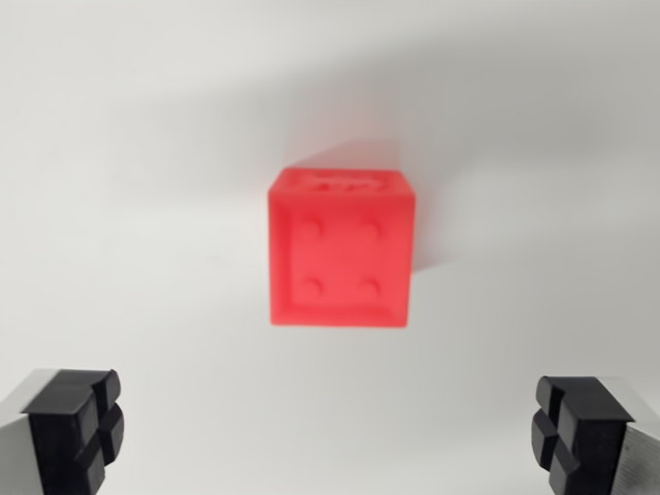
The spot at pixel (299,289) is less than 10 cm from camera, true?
No.
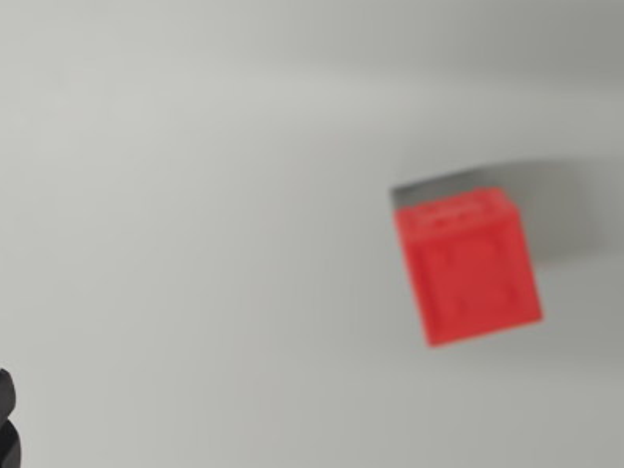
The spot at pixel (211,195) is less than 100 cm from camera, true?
Yes.
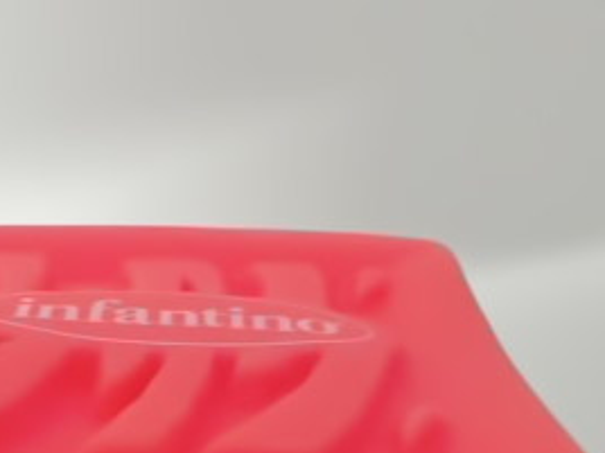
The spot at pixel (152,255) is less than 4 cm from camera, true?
No.
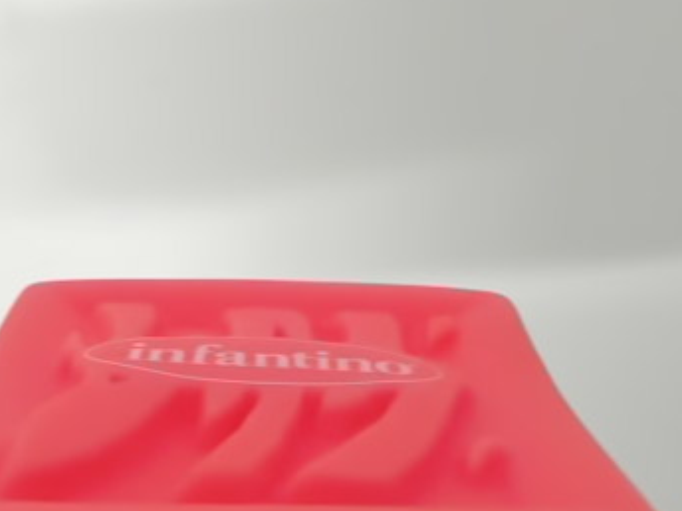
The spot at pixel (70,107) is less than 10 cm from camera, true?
No.
